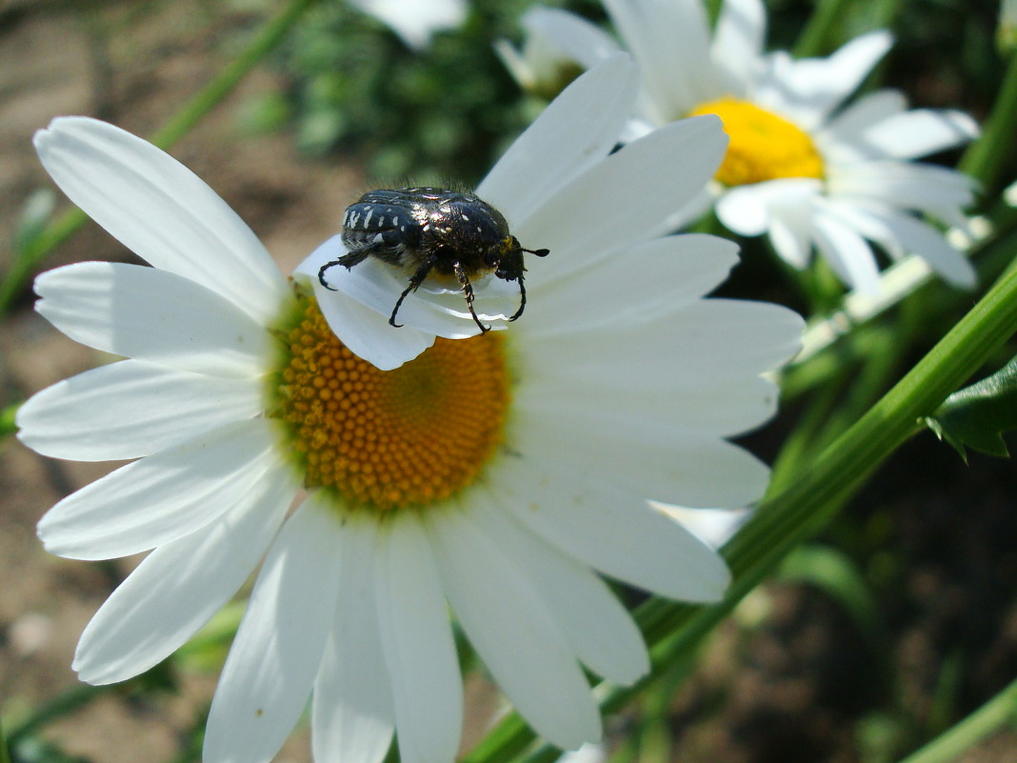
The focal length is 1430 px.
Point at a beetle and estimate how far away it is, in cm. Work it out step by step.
Pixel: (432, 240)
Endpoints: (343, 224), (547, 254)
Span in pixels = √((547 − 343)² + (254 − 224)²) = 206 px
Real span ≈ 1.2 cm
Distance = focal length × real span ÷ span in pixels = 1430 × 1.2 ÷ 206 = 8.3 cm
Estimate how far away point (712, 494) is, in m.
0.085
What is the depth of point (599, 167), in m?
0.084
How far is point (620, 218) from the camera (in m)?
0.084
